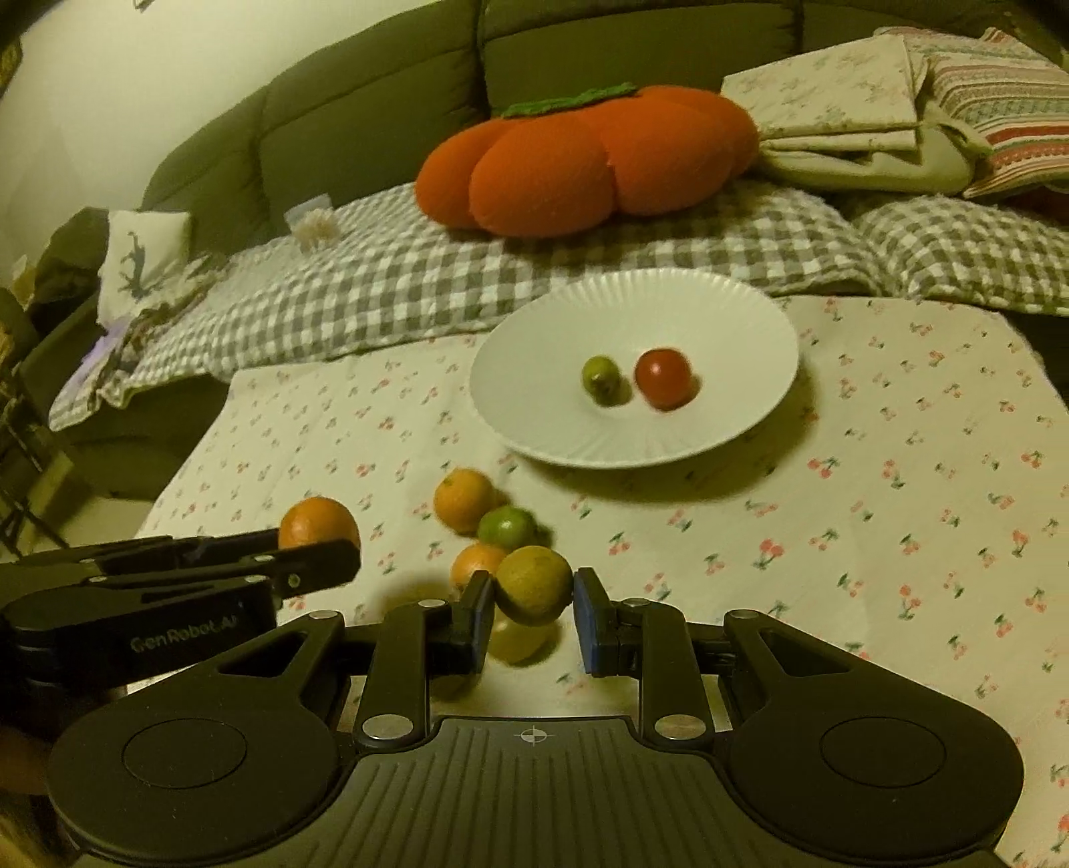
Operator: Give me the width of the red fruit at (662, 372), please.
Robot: roughly 3.4 centimetres
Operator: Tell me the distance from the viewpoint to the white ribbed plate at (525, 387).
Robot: roughly 32.7 centimetres
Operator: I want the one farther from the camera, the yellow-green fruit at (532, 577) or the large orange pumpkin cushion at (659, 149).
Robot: the large orange pumpkin cushion
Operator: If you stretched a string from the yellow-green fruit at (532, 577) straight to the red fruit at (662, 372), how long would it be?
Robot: roughly 19.8 centimetres
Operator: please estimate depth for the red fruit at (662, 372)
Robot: roughly 28.9 centimetres
